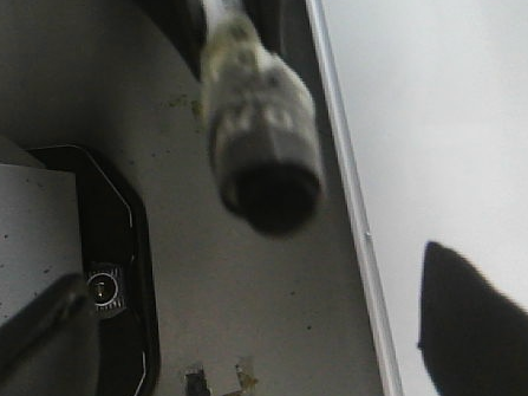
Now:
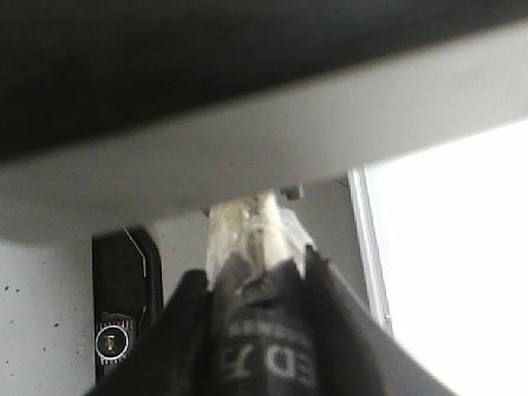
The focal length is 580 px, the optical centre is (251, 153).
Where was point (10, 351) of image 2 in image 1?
[1, 294]
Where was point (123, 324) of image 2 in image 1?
[112, 271]
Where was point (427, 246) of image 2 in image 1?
[404, 165]
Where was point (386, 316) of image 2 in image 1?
[366, 231]
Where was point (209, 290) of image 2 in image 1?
on the gripper
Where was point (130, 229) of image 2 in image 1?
[115, 182]
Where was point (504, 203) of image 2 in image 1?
[478, 116]
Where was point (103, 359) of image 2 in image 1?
[93, 306]
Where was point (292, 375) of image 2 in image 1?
moved
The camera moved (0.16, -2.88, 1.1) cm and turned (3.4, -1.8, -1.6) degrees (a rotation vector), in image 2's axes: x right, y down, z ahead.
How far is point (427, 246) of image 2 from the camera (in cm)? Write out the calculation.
Match in image 1: (404, 165)
Lens distortion: small
Corrected for the turn = (404, 165) rotated by (-3.4, 1.8, 1.6) degrees = (423, 204)
Parallax in y = 204 - 246 = -42 px
Pixels from centre = 204 - 153 = 51 px
Depth = (focal length * move down - pixels from centre * move ahead) / parallax = (580 * (-2.88) - 51 * 1.1) / (-42) = (-1670.4 - 56.1) / (-42) = -1726.5 / (-42) = 41.1 cm
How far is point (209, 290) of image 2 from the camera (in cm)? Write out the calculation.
Match in image 1: it moves with the camera, so can't triangulate
Depth ≈ 10.4 cm
